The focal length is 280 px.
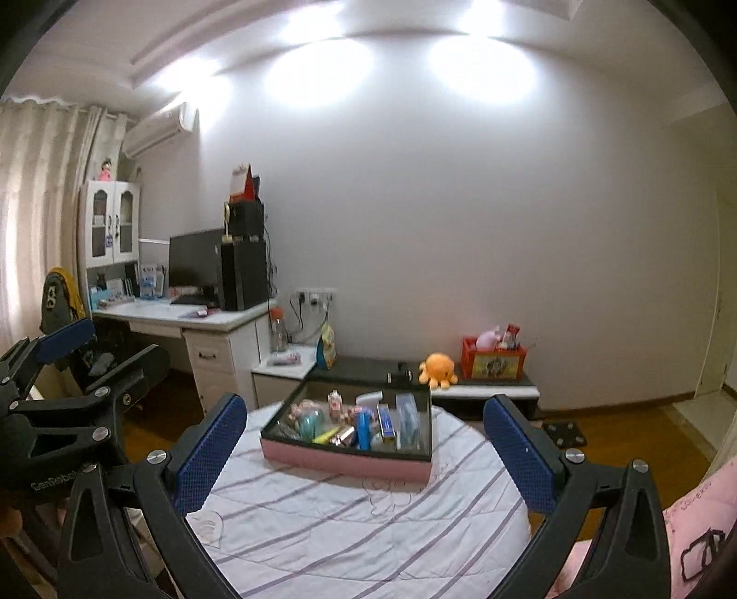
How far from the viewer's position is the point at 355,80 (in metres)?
1.28

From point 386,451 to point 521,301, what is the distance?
137.6 centimetres

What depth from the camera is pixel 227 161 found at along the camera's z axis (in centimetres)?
154.0

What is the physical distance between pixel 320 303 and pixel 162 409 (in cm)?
140.5

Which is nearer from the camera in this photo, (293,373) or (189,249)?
(293,373)

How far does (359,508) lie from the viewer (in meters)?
0.33

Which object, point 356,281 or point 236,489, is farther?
point 356,281

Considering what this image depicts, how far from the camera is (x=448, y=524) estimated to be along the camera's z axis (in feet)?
0.95

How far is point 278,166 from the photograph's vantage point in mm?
1490

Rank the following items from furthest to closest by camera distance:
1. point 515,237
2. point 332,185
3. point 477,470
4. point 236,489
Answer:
point 332,185, point 515,237, point 477,470, point 236,489

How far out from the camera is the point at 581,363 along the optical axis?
1.41 m

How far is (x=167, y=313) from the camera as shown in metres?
1.36

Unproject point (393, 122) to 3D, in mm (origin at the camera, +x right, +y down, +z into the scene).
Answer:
(172, -1080, 1316)

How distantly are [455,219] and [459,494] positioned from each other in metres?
1.35

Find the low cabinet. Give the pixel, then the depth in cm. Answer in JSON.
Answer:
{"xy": [484, 390], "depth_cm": 123.6}

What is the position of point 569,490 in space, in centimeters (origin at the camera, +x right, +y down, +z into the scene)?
(5.6, 4.7, 5.1)

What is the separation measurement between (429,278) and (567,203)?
0.97 metres

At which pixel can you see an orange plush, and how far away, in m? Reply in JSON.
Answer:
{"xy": [438, 369], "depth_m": 1.292}

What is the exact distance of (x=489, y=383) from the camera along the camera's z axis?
1303 mm
